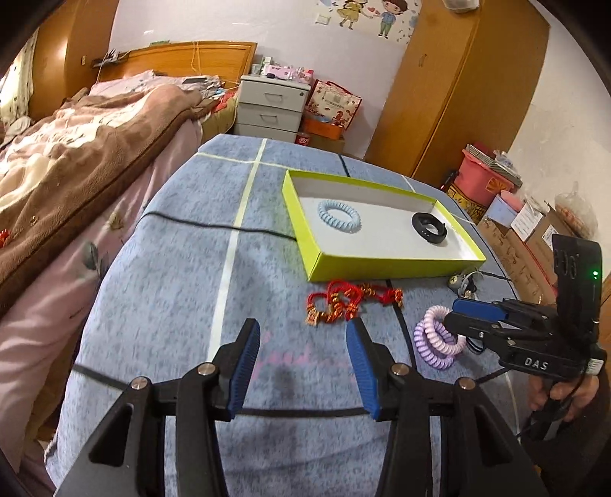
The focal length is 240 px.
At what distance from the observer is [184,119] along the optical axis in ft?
1.907

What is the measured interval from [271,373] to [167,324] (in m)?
0.079

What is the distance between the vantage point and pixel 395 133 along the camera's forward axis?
4.098ft

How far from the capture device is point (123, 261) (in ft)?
0.523

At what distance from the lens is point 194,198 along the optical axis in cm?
23.8

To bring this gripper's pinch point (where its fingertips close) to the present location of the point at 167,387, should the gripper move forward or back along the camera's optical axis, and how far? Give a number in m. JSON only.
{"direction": "back", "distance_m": 0.062}

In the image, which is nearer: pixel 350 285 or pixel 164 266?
pixel 164 266

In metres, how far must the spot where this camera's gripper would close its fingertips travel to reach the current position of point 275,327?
0.042

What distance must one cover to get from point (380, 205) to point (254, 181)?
0.186m

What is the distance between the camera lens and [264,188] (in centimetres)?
28.8

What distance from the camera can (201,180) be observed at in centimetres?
26.7

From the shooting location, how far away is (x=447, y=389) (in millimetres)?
65

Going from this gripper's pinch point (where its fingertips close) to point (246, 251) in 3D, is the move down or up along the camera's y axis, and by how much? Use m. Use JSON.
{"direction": "up", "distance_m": 0.046}

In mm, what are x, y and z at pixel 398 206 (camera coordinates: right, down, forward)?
(154, -91, 344)

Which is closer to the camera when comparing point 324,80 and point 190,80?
point 190,80

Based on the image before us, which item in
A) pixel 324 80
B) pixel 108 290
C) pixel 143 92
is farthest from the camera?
pixel 324 80

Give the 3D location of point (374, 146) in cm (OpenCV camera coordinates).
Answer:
(55.7, -89.9, 158.6)

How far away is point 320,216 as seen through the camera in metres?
0.271

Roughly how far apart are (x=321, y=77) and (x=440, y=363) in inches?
72.55

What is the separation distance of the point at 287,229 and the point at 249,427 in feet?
0.611

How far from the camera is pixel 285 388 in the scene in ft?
0.446

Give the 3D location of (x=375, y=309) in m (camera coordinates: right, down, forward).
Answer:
(0.067, 0.041, 0.202)

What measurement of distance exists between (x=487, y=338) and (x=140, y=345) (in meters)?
0.256

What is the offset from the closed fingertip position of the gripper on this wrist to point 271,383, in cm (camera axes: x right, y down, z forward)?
(-1.9, 4.2, 0.5)

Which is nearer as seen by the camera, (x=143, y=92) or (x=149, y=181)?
(x=149, y=181)

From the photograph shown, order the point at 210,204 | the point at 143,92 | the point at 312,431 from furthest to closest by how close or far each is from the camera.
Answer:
the point at 143,92
the point at 210,204
the point at 312,431

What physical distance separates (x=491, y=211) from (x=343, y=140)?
111.4 centimetres
